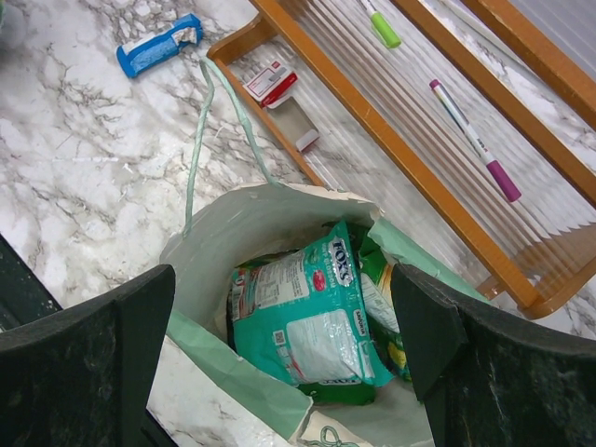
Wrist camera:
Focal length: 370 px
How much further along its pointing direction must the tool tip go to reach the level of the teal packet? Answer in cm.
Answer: 6.9 centimetres
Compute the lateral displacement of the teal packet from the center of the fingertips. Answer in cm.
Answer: 0.5 centimetres right
